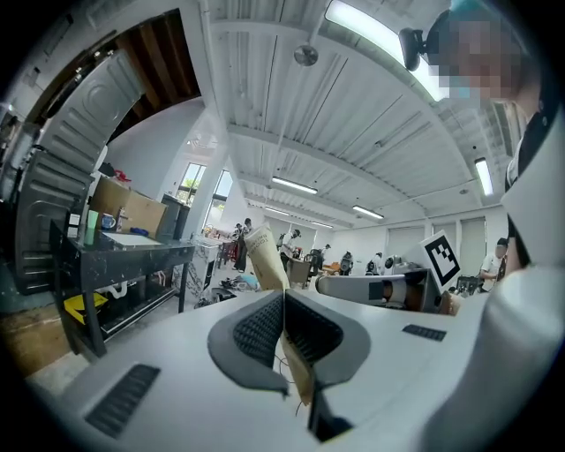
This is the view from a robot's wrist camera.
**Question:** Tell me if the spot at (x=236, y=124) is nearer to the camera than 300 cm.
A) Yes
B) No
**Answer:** A

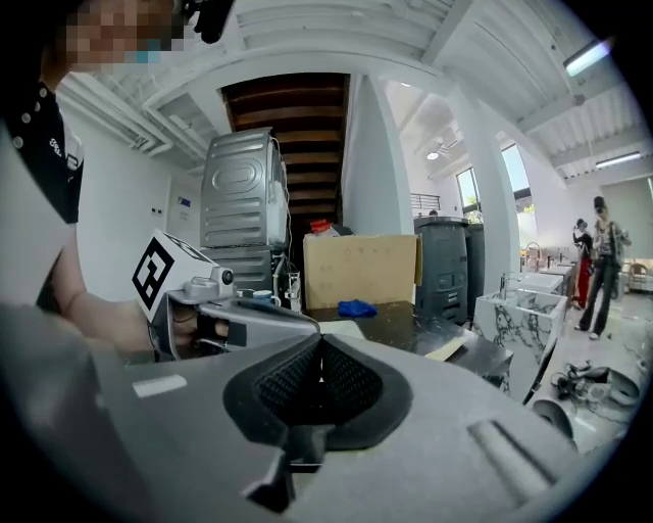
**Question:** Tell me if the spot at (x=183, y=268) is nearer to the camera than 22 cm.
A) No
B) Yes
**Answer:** B

